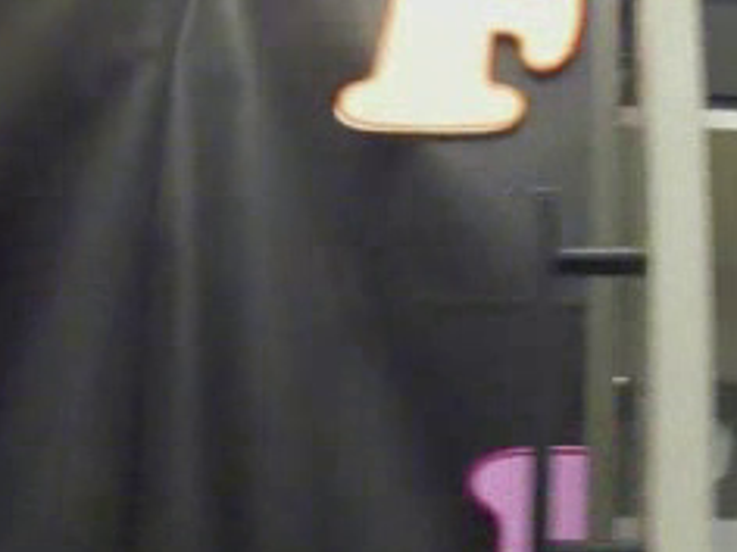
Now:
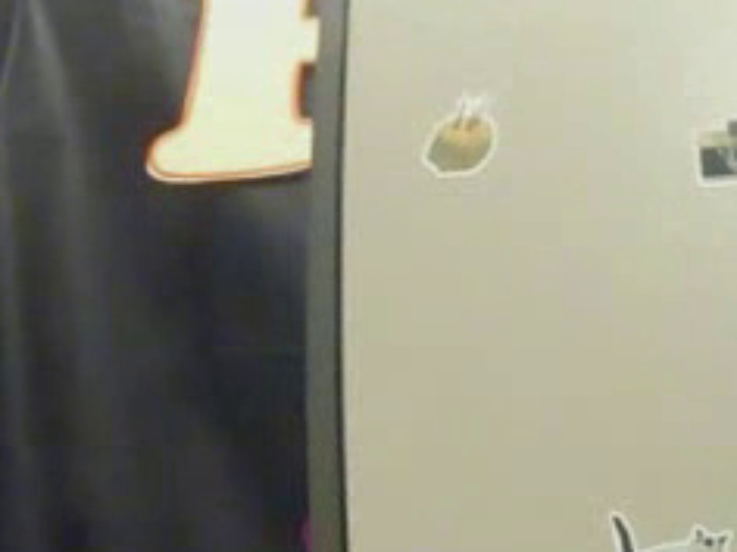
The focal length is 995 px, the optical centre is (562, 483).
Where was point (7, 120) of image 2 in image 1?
[189, 56]
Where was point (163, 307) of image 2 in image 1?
[336, 251]
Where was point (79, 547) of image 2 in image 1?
[232, 478]
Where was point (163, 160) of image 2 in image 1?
[353, 108]
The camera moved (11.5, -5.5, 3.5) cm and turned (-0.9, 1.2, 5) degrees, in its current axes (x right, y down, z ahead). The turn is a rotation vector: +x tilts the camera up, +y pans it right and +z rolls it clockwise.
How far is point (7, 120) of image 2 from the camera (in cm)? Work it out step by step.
Same point in image 1: (189, 56)
Lens distortion: too large to triangulate
Estimated depth ≈ 80.9 cm
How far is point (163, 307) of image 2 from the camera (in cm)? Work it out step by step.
Same point in image 1: (336, 251)
Lens distortion: too large to triangulate
Estimated depth ≈ 82.4 cm
